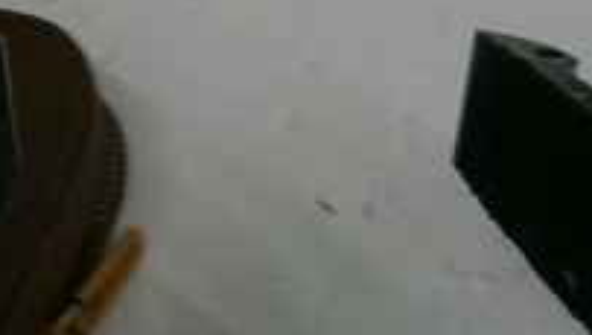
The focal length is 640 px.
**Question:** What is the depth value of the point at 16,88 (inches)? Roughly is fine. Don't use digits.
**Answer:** Five inches.

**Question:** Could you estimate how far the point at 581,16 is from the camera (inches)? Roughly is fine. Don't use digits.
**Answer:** Seven inches.

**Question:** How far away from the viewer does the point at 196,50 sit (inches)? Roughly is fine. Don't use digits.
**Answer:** Seven inches.

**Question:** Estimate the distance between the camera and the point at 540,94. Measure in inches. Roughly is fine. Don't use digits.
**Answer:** Four inches.

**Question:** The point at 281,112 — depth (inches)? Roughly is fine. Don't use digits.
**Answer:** Six inches.

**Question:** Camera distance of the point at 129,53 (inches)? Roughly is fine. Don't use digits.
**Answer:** Seven inches.

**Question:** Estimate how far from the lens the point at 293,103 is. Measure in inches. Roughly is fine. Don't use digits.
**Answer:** Six inches.

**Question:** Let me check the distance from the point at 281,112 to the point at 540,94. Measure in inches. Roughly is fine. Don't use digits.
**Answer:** Three inches.

